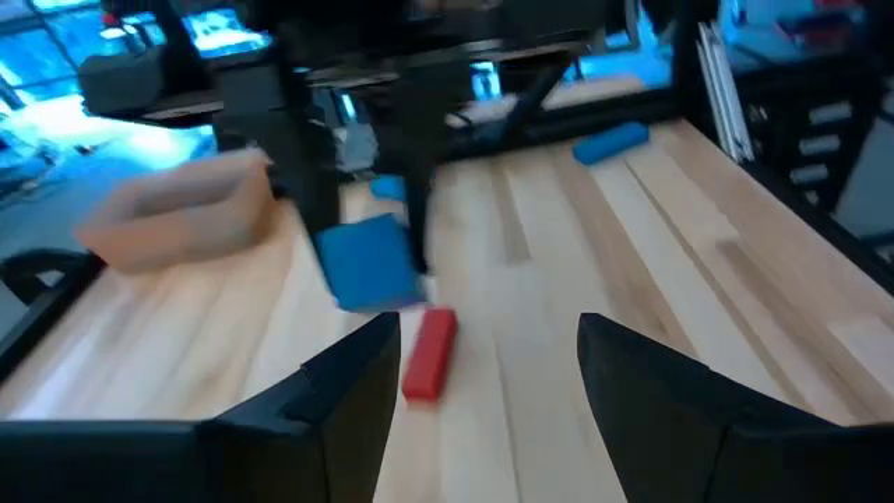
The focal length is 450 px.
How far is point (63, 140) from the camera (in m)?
3.29
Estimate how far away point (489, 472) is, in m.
0.27
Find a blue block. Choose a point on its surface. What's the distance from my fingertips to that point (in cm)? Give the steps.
Where the fingertips would meet: at (493, 335), depth: about 11.0 cm
Blue block: at (370, 273), depth: about 15.7 cm
Forward = object depth - fingertip depth = 15.7 - 11.0 = 4.7 cm
Right of the fingertips: about -3.8 cm
Down from the fingertips: about -1.3 cm
Distance = sqrt(forward^2 + right^2 + down^2) = sqrt(4.7^2 + (-3.8)^2 + (-1.3)^2) = 6.2 cm
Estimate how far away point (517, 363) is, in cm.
32.2
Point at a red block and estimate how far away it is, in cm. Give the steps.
Location: (429, 361)
Opposite edges: (414, 350), (448, 361)
Size in pixels = sqrt((448 - 414)^2 + (361 - 350)^2) = 36 px
Real size: about 2.6 cm
Distance = focal length * real size / size in pixels = 450 * 2.6 / 36 = 32.5 cm
